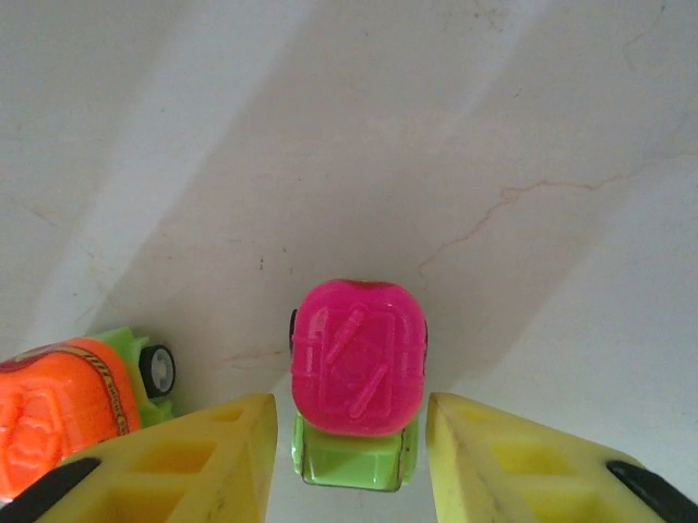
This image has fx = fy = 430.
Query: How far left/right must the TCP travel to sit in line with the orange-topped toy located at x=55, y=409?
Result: It's 0.055 metres left.
